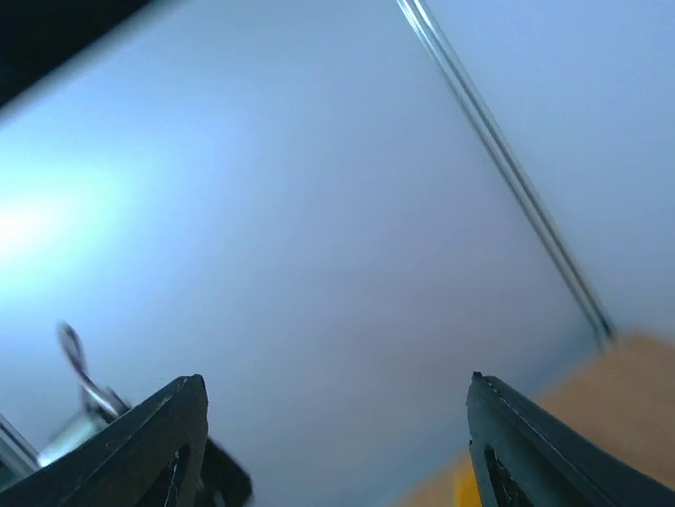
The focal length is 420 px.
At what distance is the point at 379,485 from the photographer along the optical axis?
82.1 centimetres

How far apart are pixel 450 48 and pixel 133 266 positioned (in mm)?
663

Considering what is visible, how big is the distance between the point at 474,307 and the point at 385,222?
0.24m

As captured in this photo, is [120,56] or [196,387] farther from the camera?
[120,56]

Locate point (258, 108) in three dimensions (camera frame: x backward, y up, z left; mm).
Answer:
(-701, 240, 128)

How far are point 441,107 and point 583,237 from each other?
34.1cm

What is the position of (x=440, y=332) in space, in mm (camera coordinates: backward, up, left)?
(-795, -156, -203)

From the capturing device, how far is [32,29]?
2.878 ft

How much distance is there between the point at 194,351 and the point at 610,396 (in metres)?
0.73

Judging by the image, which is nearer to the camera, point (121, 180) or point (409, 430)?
point (121, 180)

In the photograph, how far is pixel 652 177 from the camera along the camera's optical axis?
20.18 inches

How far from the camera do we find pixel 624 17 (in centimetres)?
41.9

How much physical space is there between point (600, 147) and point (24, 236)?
2.935 ft

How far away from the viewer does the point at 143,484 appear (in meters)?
0.07

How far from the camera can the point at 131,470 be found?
63 millimetres

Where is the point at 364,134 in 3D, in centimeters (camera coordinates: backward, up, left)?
(-72.9, 20.3, -5.2)

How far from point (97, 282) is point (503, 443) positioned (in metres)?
0.77

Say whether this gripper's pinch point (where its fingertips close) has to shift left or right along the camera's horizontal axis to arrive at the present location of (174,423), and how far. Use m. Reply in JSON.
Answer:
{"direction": "left", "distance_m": 0.031}

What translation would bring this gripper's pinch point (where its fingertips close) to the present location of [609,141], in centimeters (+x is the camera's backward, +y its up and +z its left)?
(-44.3, 17.7, -36.0)

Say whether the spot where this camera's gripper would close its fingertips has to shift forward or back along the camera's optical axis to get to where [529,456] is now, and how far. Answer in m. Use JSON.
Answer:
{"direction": "back", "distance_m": 0.029}

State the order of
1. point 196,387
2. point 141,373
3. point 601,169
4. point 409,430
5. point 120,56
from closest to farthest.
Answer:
1. point 196,387
2. point 601,169
3. point 120,56
4. point 141,373
5. point 409,430

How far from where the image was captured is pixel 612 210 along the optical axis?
61.7cm

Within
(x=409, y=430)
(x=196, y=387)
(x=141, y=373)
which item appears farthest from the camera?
(x=409, y=430)

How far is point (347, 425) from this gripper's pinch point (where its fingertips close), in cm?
76.5

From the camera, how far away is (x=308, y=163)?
72.4 centimetres

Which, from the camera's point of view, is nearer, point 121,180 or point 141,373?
point 121,180

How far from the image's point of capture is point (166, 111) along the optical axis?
68.3 cm
